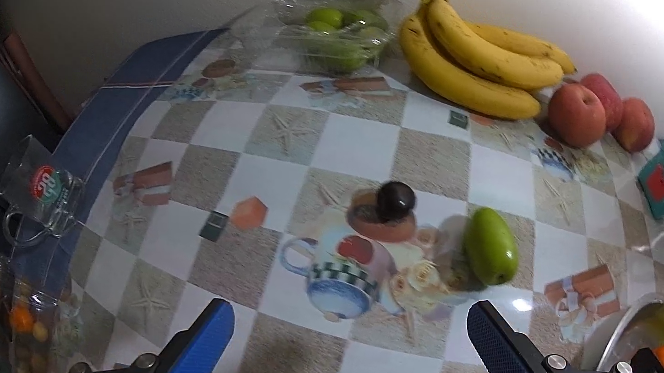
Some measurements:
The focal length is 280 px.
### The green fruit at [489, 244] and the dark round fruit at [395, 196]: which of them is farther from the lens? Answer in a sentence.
Between the green fruit at [489, 244] and the dark round fruit at [395, 196], the one lying at greater depth is the dark round fruit.

